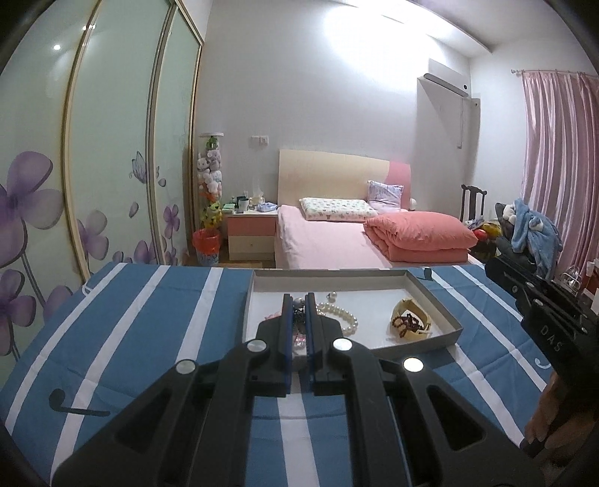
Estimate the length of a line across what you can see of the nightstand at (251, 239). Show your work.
Physical span ~ 47.1 cm
Endpoints: (251, 209), (251, 260)
Span in pixels = 260 - 209 = 51 px
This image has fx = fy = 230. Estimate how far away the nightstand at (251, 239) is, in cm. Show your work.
Depth = focal length * physical span / span in pixels = 230 * 47.1 / 51 = 212.4 cm
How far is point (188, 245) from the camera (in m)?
2.09
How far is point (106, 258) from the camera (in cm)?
82.6
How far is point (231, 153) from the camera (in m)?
2.06
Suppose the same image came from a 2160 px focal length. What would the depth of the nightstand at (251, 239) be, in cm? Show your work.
Depth = focal length * physical span / span in pixels = 2160 * 47.1 / 51 = 1994.8 cm
